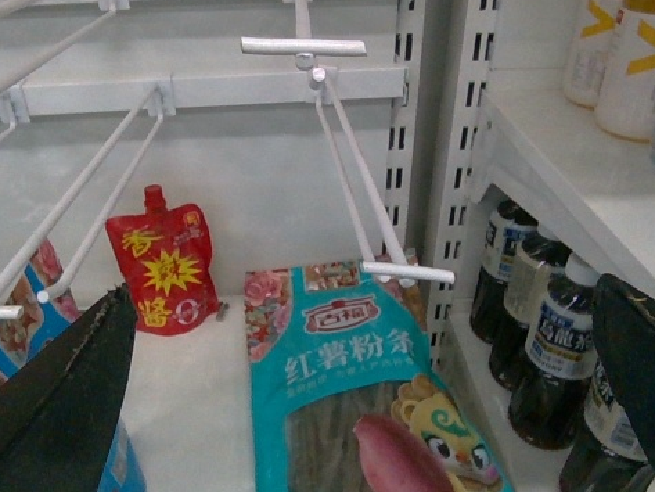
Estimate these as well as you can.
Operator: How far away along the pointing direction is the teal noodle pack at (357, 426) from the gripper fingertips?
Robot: For the fingertips to be even with the teal noodle pack at (357, 426), the arm must advance 21.6 cm.
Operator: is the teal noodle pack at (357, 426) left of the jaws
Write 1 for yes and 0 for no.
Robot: 0
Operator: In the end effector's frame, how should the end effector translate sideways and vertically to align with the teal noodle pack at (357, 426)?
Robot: In the tool frame, pointing the fingers straight at the teal noodle pack at (357, 426) calls for a shift of 3.3 cm to the right and 32.7 cm down.
